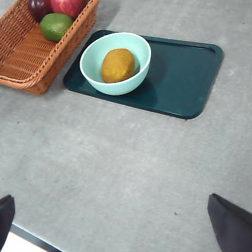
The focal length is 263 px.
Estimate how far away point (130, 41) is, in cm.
46.3
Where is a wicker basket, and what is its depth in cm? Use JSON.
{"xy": [13, 53], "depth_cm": 58.4}
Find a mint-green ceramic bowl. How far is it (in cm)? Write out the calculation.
Pixel: (95, 70)
Edges: (92, 86), (142, 37)
Apparent size = sqrt((142 - 92)^2 + (86 - 37)^2) = 70 px
Actual size: about 12.0 cm
Depth = focal length * actual size / apparent size = 263 * 12.0 / 70 = 45.1 cm
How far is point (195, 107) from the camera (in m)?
0.420
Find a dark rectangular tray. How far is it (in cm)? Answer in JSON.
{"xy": [182, 70], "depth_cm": 46.5}
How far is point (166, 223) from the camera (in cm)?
34.7
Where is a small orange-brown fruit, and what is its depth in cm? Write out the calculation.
Pixel: (118, 65)
Edges: (102, 65), (135, 65)
Apparent size = 135 - 102 = 33 px
Actual size: about 5.7 cm
Depth = focal length * actual size / apparent size = 263 * 5.7 / 33 = 45.4 cm
